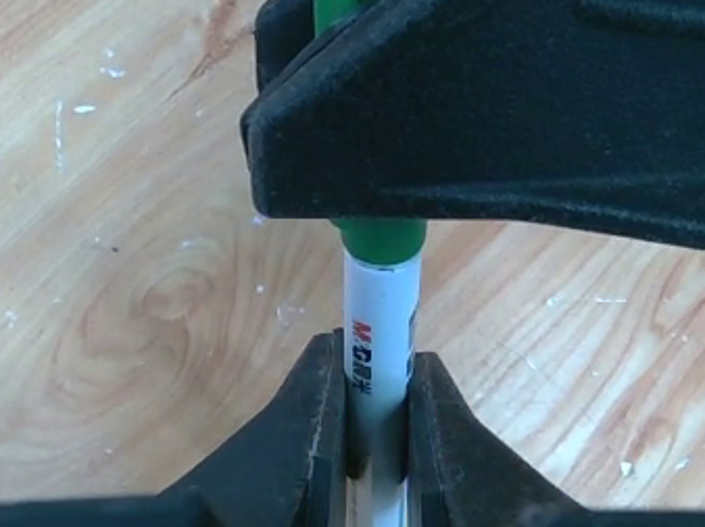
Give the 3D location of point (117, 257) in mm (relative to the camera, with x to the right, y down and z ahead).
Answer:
(-52, -1, 182)

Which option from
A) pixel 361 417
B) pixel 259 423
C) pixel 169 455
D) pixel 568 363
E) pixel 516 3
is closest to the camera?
pixel 516 3

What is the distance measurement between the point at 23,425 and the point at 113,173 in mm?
57

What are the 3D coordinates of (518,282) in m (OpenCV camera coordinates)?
(0.041, 0.005, 0.201)

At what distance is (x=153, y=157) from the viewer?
18.7cm

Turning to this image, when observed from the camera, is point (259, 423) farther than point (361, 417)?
No

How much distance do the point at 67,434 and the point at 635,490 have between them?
13.4cm

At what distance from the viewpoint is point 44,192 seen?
18.1cm

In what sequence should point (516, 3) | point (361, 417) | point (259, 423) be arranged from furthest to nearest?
point (361, 417)
point (259, 423)
point (516, 3)

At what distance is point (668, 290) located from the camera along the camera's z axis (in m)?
0.209

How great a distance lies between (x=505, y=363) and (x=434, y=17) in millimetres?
139

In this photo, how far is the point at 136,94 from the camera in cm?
18.8

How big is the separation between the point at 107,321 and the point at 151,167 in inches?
1.41

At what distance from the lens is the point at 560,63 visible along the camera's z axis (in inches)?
2.89

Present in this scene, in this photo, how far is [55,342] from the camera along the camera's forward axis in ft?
0.580

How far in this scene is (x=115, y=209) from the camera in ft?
0.601

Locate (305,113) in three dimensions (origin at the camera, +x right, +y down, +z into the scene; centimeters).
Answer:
(-0.4, -1.4, 7.5)

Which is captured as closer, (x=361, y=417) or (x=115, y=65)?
(x=361, y=417)

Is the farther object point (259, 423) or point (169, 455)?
point (169, 455)

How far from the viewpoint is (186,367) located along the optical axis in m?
0.182

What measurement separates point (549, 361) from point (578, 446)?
0.072ft

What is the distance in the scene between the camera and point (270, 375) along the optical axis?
18.5 centimetres
